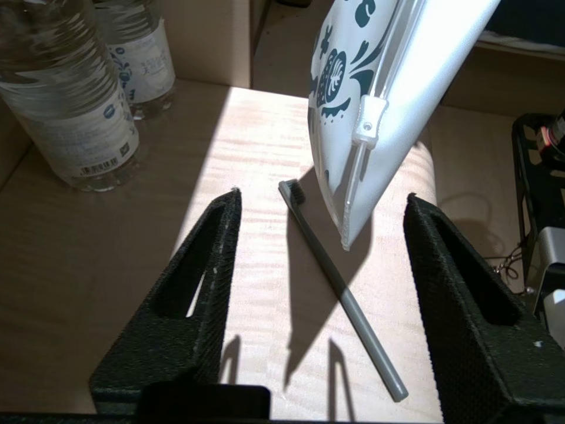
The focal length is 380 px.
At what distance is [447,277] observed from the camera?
0.101 meters

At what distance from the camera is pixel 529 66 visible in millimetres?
1230

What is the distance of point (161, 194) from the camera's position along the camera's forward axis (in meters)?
0.312

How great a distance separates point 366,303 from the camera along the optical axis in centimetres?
26.2

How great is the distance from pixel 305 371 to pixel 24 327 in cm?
18.0

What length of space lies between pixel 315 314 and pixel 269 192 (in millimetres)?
110

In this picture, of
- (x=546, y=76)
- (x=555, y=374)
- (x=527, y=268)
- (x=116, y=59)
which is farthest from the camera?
(x=546, y=76)

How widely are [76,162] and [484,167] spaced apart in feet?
4.371

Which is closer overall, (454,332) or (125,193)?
(454,332)

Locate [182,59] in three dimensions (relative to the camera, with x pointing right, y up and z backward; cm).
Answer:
(-9.5, 14.5, -36.7)

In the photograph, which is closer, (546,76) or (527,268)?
(527,268)

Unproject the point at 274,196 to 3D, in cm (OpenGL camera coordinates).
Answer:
(-0.6, 1.2, -31.6)

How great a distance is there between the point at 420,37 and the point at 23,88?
0.692ft

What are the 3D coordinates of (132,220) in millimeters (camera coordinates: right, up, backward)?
(-115, -7, -296)

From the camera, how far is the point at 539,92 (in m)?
1.315

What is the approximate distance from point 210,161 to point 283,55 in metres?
1.345

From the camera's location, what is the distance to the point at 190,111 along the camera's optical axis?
1.196 feet

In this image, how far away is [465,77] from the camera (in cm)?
131.2

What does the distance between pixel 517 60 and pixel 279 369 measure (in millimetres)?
1381

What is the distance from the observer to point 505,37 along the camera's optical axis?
1153 millimetres

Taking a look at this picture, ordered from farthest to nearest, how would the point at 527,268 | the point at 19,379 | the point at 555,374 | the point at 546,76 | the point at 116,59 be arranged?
the point at 546,76 → the point at 527,268 → the point at 116,59 → the point at 19,379 → the point at 555,374

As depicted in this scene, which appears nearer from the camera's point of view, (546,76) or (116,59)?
(116,59)

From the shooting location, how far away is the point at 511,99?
4.468 ft
